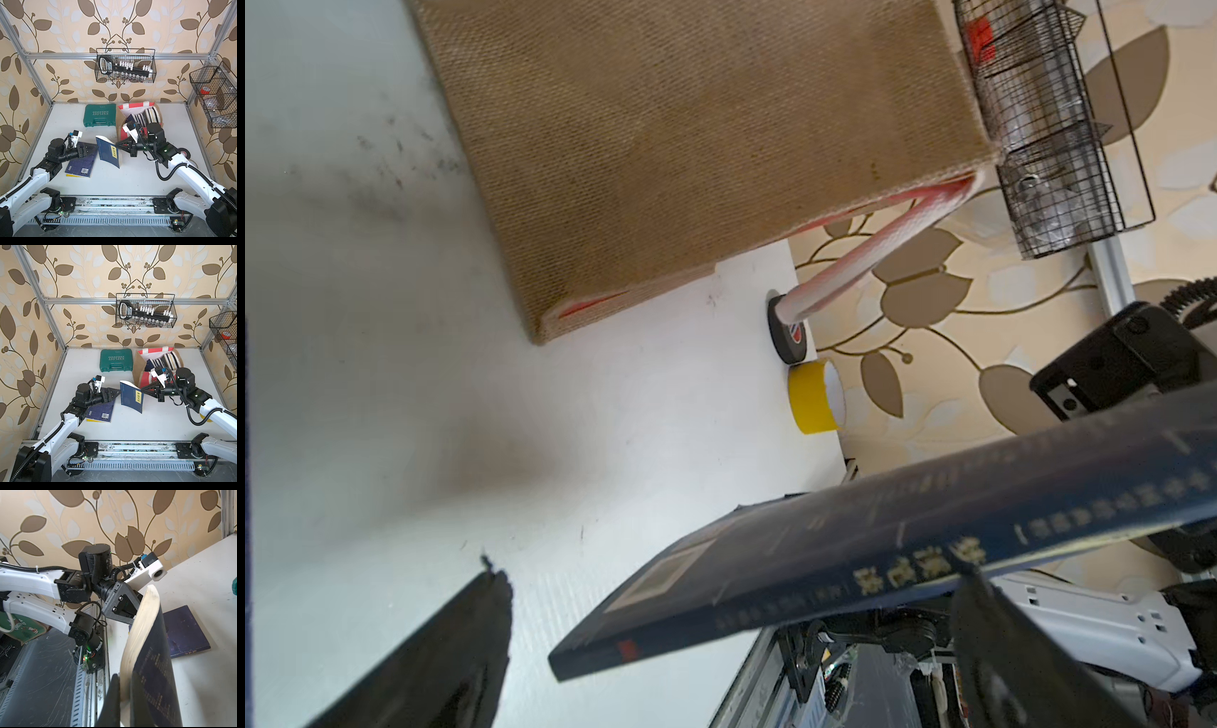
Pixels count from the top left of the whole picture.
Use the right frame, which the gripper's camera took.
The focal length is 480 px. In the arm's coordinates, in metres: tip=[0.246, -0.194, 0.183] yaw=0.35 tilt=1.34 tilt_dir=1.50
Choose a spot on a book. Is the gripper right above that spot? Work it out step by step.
Book: pixel (938, 531)
Spot straight below the gripper: (308, 639)
Error right in the picture ≈ 0.014 m
Error up in the picture ≈ 0.010 m
Picture right, in the arm's axes = (cos(yaw), sin(yaw)) = (cos(0.35), sin(0.35)) = (0.939, 0.343)
Picture up, in the arm's axes = (-sin(yaw), cos(yaw)) = (-0.343, 0.939)
Move = error right × picture right + error up × picture up = 0.014 × (0.939, 0.343) + 0.010 × (-0.343, 0.939) = (0.010, 0.014) m
Target = tip + move = (0.246, -0.194) + (0.010, 0.014) = (0.256, -0.180) m
Distance to move = √(0.010² + 0.014²) = 0.017 m
Lined up (within 0.02 m)? 0.017 < 0.02, so yes
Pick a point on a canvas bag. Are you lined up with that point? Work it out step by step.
Canvas bag: pixel (702, 124)
Spot straight below the gripper: (308, 639)
Error right in the picture ≈ 0.020 m
Error up in the picture ≈ 0.204 m
Picture right, in the arm's axes = (cos(yaw), sin(yaw)) = (cos(0.35), sin(0.35)) = (0.939, 0.343)
Picture up, in the arm's axes = (-sin(yaw), cos(yaw)) = (-0.343, 0.939)
Move = error right × picture right + error up × picture up = 0.020 × (0.939, 0.343) + 0.204 × (-0.343, 0.939) = (-0.051, 0.198) m
Target = tip + move = (0.246, -0.194) + (-0.051, 0.198) = (0.195, 0.004) m
Distance to move = √((-0.051)² + 0.198²) = 0.204 m
Lined up (within 0.02 m)? 0.204 ≥ 0.02, so no
